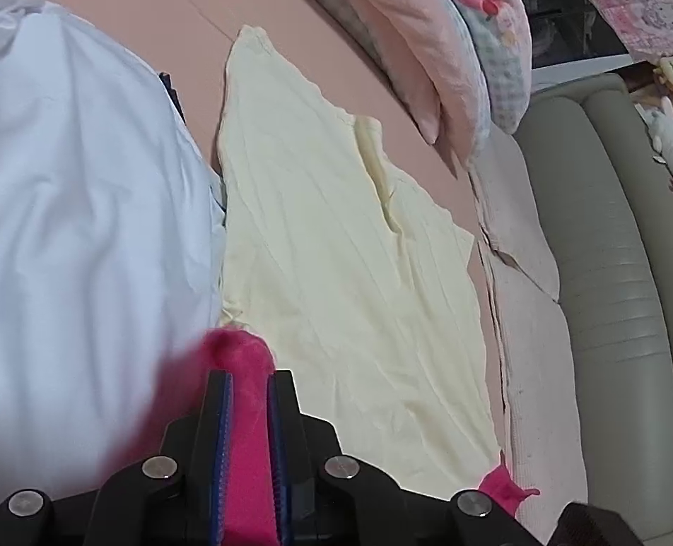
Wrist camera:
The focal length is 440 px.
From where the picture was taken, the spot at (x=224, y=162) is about 33.1 cm away.
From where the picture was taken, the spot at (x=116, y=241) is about 15.2 cm away.
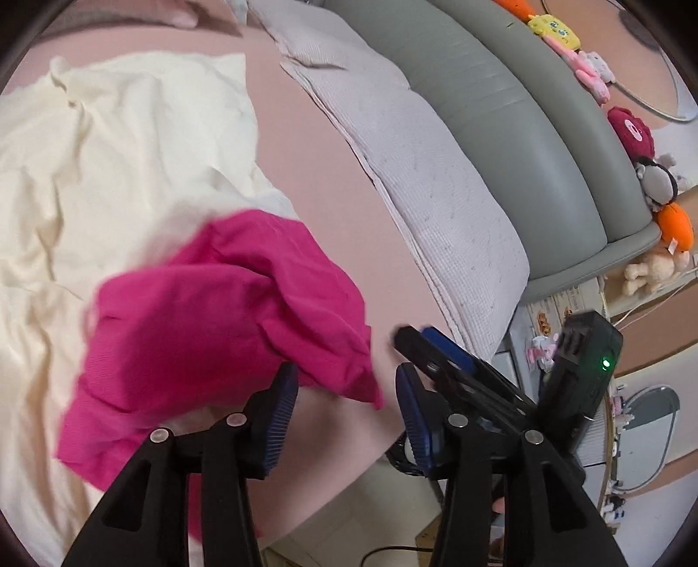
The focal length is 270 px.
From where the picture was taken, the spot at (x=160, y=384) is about 11.2 cm away.
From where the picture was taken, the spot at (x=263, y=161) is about 28.2 cm away.
